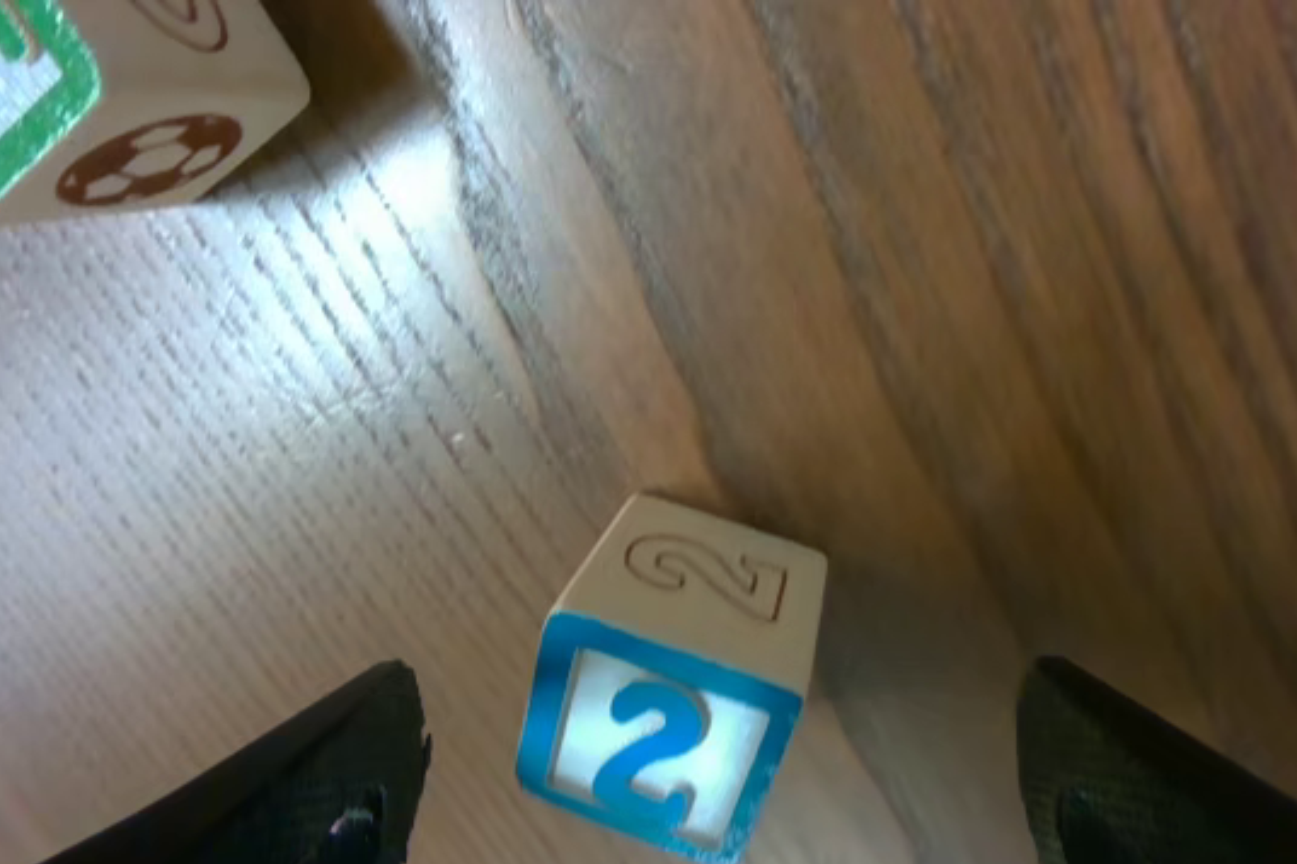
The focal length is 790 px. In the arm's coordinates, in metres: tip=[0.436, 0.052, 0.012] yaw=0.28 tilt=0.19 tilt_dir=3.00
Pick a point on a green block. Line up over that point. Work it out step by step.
Green block: pixel (20, 68)
Where the gripper would land: (707, 720)
Error right in the picture ≈ -0.068 m
Error up in the picture ≈ 0.073 m
Picture right, in the arm's axes = (cos(yaw), sin(yaw)) = (cos(0.28), sin(0.28)) = (0.961, 0.276)
Picture up, in the arm's axes = (-sin(yaw), cos(yaw)) = (-0.276, 0.961)
Move = error right * picture right + error up * picture up = -0.068 * (0.961, 0.276) + 0.073 * (-0.276, 0.961) = (-0.085, 0.051) m
Goal = tip + move = (0.436, 0.052) + (-0.085, 0.051) = (0.351, 0.103) m
Distance to move = sqrt((-0.085)^2 + 0.051^2) = 0.099 m
Lined up before the move (within 0.02 m)? 0.099 >= 0.02, so no
